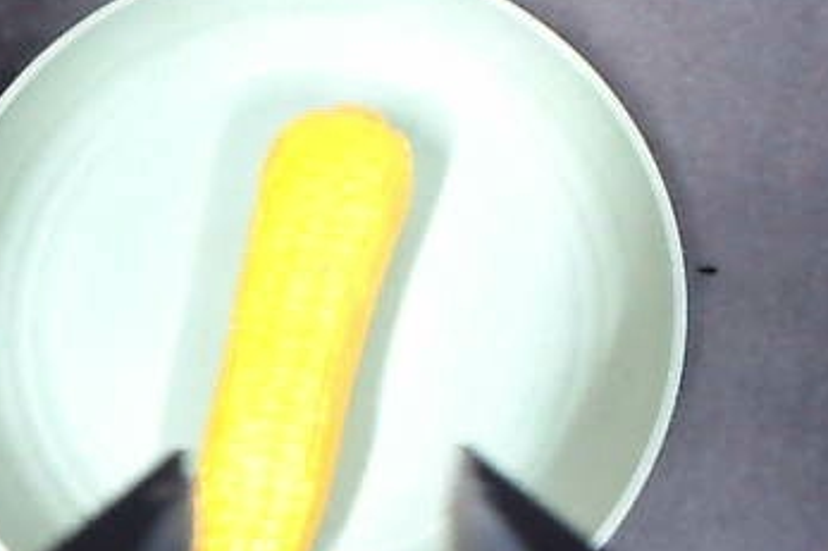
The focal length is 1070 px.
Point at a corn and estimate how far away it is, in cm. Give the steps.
Pixel: (306, 356)
Opposite edges: (226, 348), (357, 385)
Span in the image = √((357 - 226)² + (385 - 348)²) = 136 px
True span ≈ 3.6 cm
Distance from the camera = focal length · true span / span in the image = 1070 · 3.6 / 136 = 28.3 cm
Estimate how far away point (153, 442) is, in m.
0.295
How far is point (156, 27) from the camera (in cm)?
30.9
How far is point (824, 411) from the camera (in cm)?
28.6
